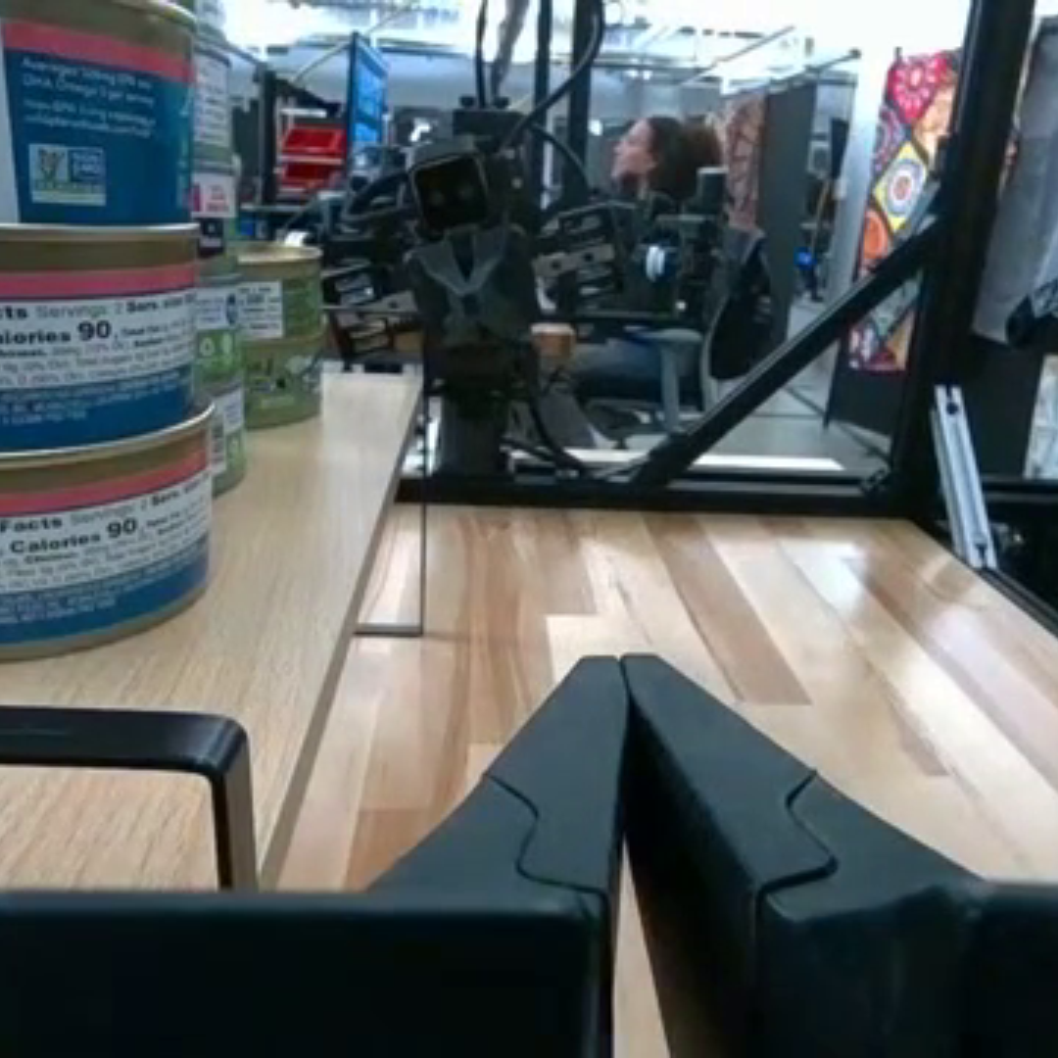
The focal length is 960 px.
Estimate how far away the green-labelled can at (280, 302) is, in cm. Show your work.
Actual span ≈ 3.4 cm
Endpoints: (280, 248), (280, 339)
Span in pixels = 339 − 248 = 91 px
Depth = focal length × actual span / span in pixels = 960 × 3.4 / 91 = 35.9 cm
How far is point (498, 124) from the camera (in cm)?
60.3
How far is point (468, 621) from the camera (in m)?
0.565
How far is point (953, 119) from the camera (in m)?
0.706
